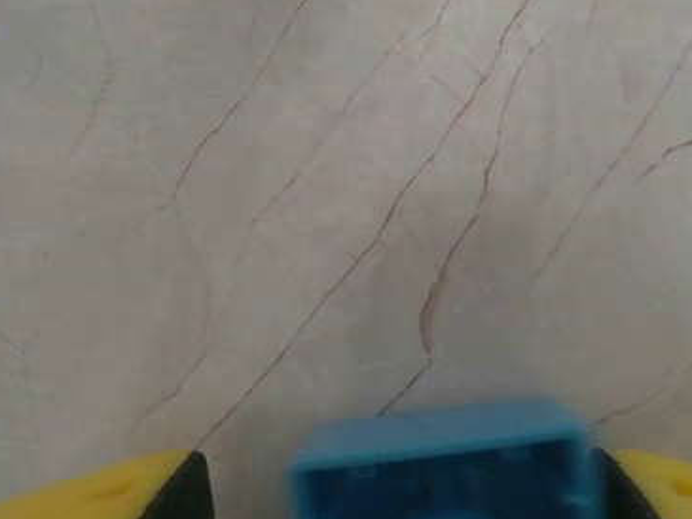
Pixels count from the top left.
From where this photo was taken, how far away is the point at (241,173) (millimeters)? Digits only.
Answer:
102
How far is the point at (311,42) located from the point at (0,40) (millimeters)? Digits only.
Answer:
44
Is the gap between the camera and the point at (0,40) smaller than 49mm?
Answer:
No
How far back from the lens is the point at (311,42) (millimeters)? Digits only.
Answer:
102
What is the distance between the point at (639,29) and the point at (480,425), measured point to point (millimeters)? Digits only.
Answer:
57
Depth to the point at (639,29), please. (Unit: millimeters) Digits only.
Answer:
97
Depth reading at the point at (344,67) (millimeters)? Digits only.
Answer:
101
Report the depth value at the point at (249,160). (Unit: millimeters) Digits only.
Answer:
102
